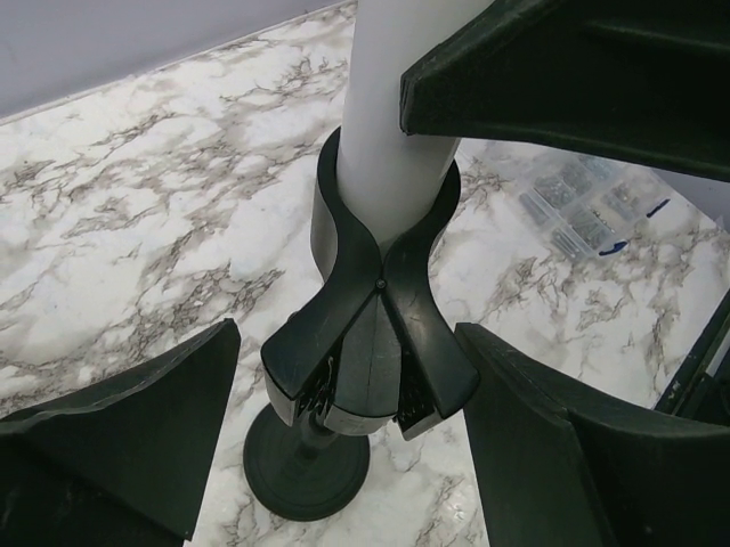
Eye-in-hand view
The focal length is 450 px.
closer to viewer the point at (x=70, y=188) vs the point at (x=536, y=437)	the point at (x=536, y=437)
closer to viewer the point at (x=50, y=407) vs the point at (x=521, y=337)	the point at (x=50, y=407)
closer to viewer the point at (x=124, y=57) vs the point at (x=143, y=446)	the point at (x=143, y=446)
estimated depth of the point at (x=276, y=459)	38cm
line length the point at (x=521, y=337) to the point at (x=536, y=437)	44cm
